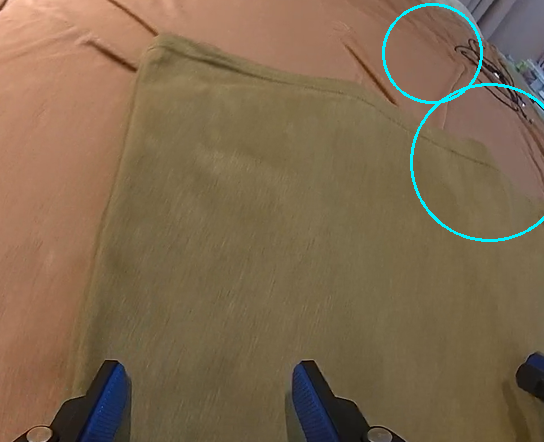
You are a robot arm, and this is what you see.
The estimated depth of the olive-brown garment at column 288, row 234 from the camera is 7 inches.
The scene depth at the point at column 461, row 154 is 14 inches.
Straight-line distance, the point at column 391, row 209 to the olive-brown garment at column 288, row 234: 4 inches.
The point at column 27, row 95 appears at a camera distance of 7 inches.
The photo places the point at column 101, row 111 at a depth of 8 inches.
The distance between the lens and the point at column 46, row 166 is 6 inches.
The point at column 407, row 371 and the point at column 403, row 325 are 1 inch apart.
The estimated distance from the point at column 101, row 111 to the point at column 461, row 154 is 14 inches.
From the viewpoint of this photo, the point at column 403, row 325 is 7 inches away.
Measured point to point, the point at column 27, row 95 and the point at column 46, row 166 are 3 inches apart.
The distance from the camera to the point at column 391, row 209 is 9 inches.
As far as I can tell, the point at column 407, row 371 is 7 inches from the camera.
